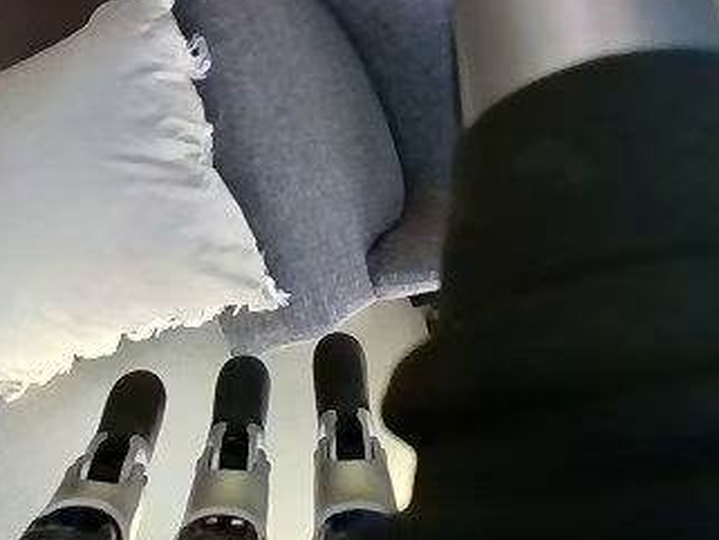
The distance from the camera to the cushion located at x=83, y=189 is 68 cm.
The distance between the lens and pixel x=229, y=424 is 16 cm.
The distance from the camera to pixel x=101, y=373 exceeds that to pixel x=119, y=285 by 20 cm.
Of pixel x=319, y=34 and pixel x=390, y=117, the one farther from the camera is pixel x=390, y=117.
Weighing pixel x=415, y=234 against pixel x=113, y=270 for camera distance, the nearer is pixel x=113, y=270.
